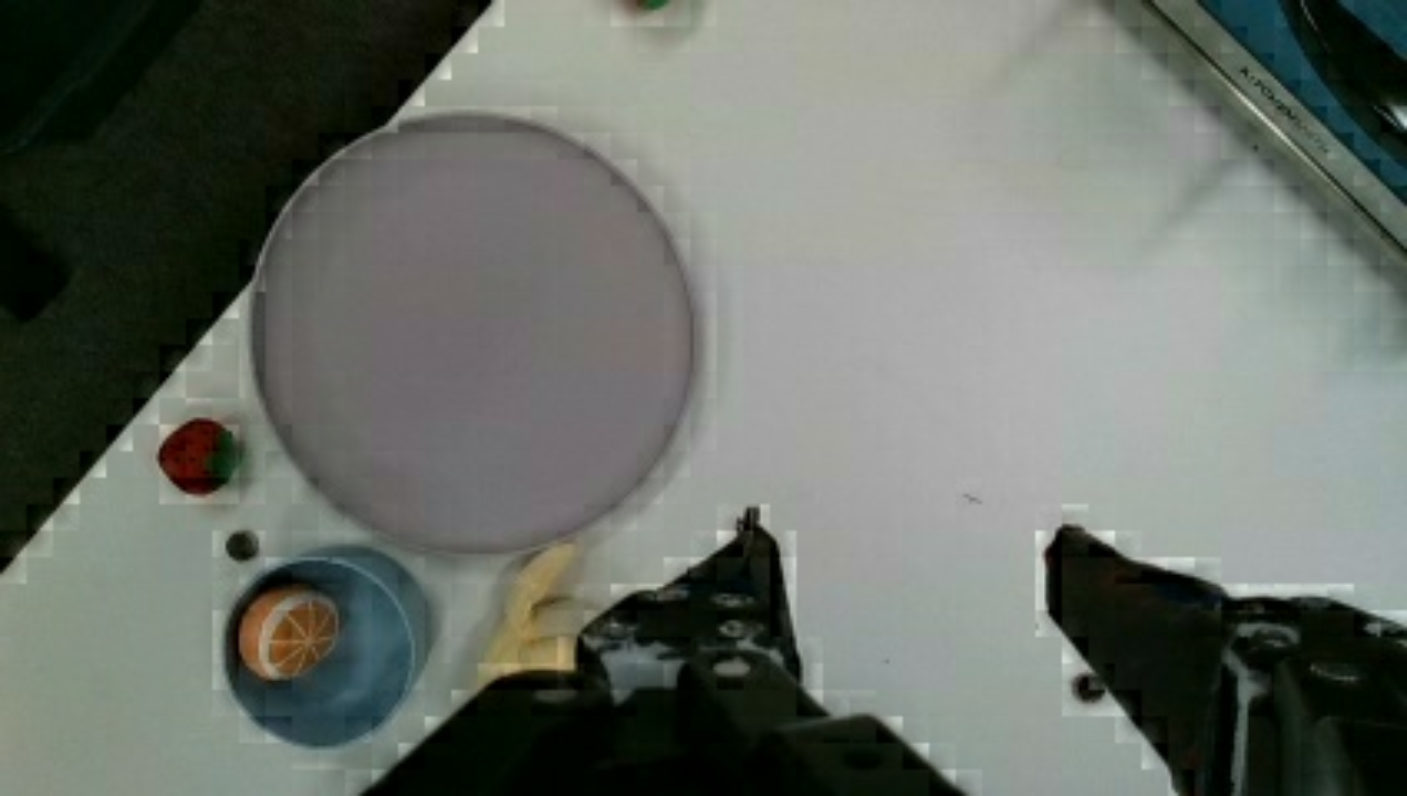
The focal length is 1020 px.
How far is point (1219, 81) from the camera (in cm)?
55.0
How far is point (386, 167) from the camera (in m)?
0.530
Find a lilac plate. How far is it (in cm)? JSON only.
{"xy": [472, 333], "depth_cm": 53.5}
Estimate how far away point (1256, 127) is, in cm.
55.3
